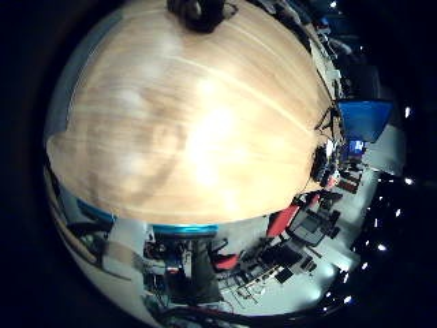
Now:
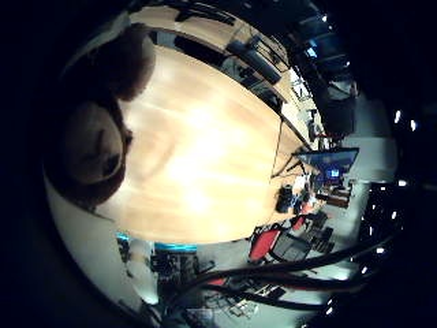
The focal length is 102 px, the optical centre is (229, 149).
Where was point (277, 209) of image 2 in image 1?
[313, 175]
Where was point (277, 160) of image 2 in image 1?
[315, 111]
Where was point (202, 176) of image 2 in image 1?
[239, 90]
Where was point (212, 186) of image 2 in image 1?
[253, 111]
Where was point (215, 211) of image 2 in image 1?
[255, 160]
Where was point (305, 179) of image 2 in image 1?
[332, 147]
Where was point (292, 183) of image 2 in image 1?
[324, 147]
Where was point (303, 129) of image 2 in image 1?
[331, 89]
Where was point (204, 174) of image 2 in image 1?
[241, 86]
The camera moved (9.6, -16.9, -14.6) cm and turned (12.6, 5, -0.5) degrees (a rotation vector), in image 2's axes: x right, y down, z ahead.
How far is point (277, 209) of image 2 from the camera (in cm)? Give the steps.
In image 1: (313, 175)
Lens distortion: too large to triangulate
Depth by eye ≈ 62.1 cm
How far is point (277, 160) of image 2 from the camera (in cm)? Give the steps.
In image 1: (315, 111)
Lens distortion: too large to triangulate
Depth by eye ≈ 62.7 cm
